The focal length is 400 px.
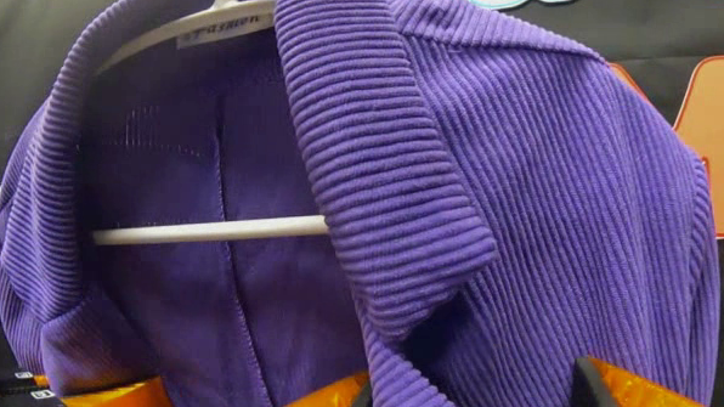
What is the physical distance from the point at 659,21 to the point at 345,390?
0.72 meters

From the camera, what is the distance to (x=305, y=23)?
0.11m

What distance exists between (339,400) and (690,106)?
2.113ft

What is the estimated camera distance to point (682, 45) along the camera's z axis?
42.7 cm

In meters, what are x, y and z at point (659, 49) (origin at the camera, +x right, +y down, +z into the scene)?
(0.461, -0.297, 0.452)

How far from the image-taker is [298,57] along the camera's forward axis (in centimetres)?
10.7

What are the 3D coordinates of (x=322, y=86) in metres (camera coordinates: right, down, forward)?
(-0.012, -0.036, 0.104)

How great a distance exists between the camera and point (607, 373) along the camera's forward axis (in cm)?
10.0

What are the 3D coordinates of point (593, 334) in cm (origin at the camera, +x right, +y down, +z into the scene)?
(8.2, 5.6, 11.7)

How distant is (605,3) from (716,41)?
0.21m

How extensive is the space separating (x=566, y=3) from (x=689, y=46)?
0.24 meters

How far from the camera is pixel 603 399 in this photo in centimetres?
8.6

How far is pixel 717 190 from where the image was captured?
408 mm

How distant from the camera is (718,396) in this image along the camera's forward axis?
15.24 inches

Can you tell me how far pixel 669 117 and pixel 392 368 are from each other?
0.61 meters

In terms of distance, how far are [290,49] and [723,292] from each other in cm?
68.2

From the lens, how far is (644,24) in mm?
462

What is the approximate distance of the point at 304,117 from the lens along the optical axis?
10.6 centimetres
